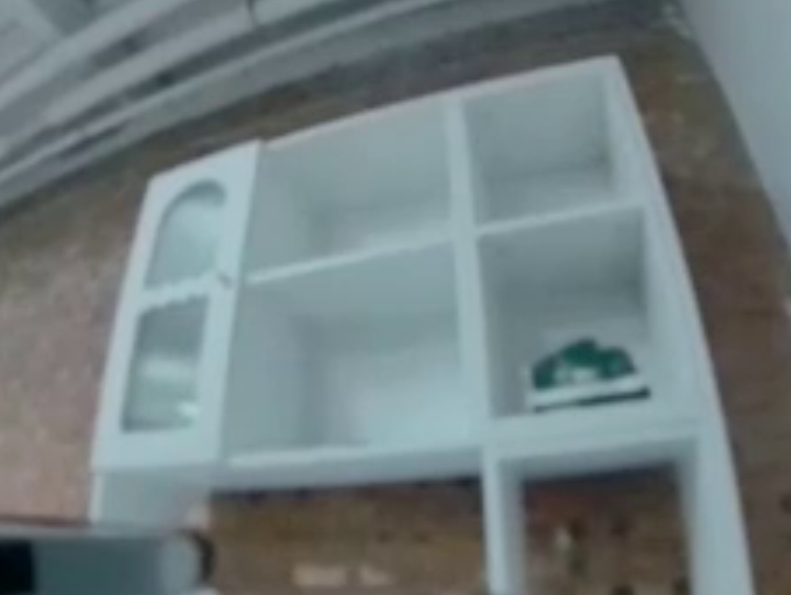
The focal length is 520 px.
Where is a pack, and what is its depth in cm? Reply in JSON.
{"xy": [589, 379], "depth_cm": 67.6}
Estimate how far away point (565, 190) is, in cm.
104.5
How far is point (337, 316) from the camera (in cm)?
102.2
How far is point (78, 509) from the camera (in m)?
1.218
